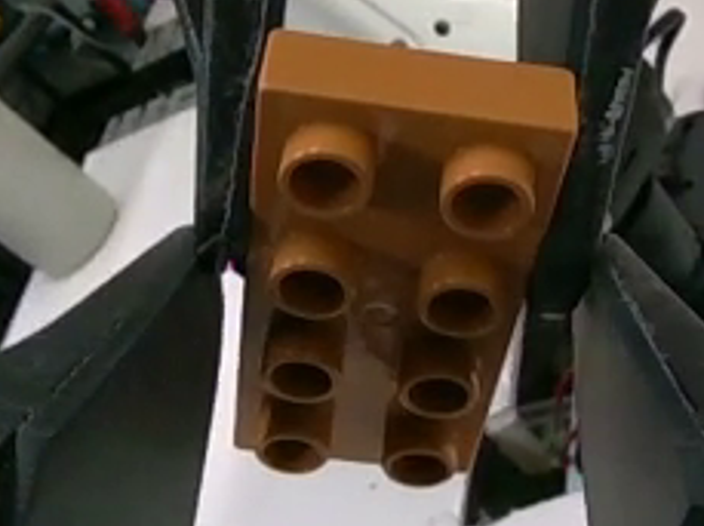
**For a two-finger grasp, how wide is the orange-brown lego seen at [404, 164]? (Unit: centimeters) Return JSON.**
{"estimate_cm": 2.9}

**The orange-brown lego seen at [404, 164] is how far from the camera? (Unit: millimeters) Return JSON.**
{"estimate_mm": 122}

